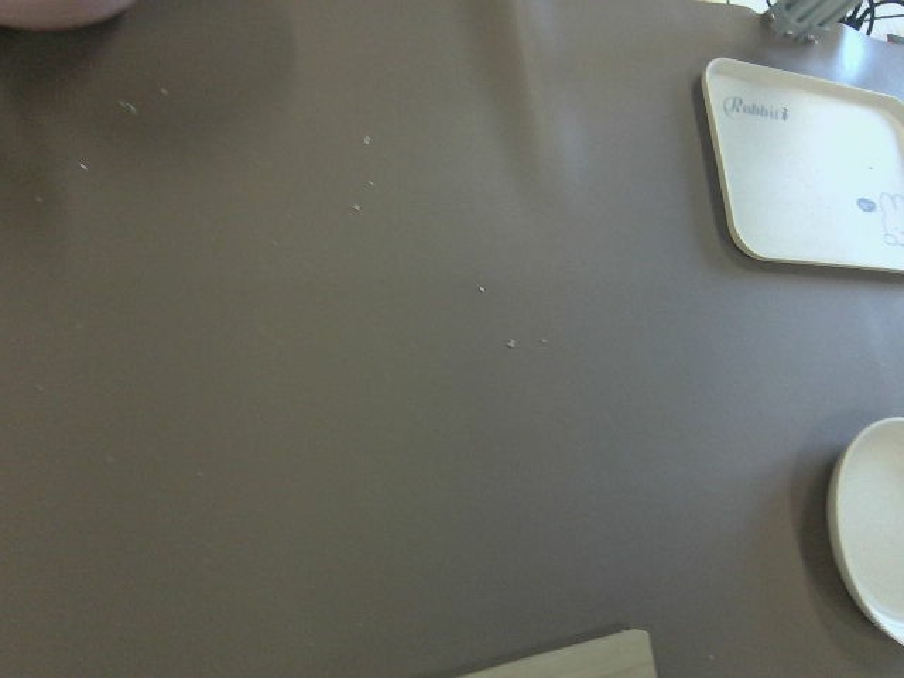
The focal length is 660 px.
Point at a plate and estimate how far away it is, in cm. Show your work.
Pixel: (867, 480)
Edge pixels: (865, 430), (865, 613)
Span in pixels = 613 − 430 = 183 px
Real span ≈ 15.2 cm
Distance from the camera = focal length × real span ÷ span in pixels = 660 × 15.2 ÷ 183 = 54.8 cm
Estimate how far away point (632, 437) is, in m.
0.520
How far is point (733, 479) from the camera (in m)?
0.543
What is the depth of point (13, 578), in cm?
35.7
